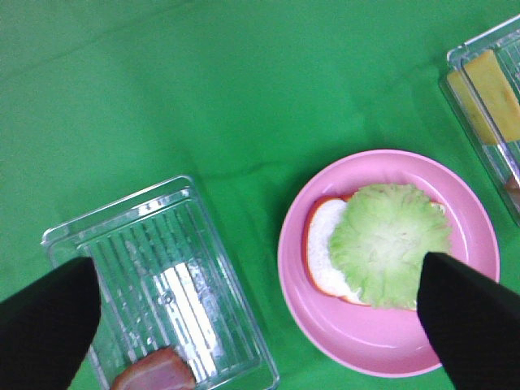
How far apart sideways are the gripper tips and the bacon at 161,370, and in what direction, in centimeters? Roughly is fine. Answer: 9cm to the left
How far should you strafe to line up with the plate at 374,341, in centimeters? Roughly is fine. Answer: 11cm to the right
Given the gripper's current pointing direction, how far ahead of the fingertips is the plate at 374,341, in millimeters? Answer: 199mm
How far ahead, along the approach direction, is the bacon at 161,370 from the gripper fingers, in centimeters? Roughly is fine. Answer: 18cm
